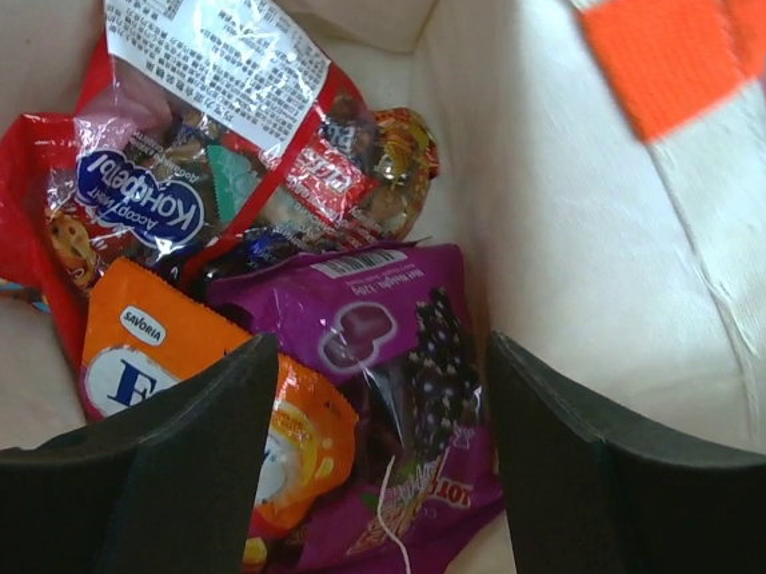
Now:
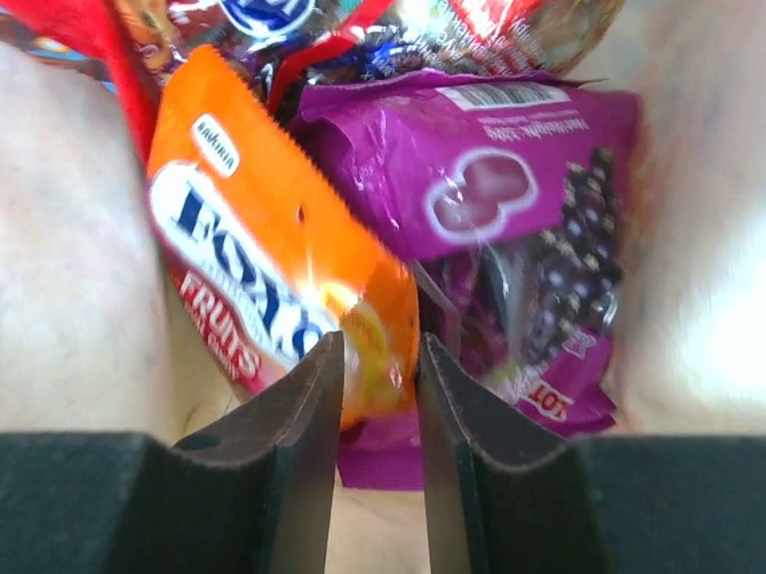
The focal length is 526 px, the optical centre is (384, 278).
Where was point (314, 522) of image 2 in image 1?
on the gripper
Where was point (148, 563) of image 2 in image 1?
on the gripper
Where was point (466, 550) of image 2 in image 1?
on the gripper
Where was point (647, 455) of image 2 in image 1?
on the gripper
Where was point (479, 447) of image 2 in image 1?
on the gripper
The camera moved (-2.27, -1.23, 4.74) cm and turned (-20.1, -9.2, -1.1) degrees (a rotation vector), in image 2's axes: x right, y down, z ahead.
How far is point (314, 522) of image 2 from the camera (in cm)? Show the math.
Match in image 1: it moves with the camera, so can't triangulate
Depth by eye: about 8.6 cm
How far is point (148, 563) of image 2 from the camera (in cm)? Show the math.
Match in image 1: it moves with the camera, so can't triangulate
Depth by eye: about 3.5 cm
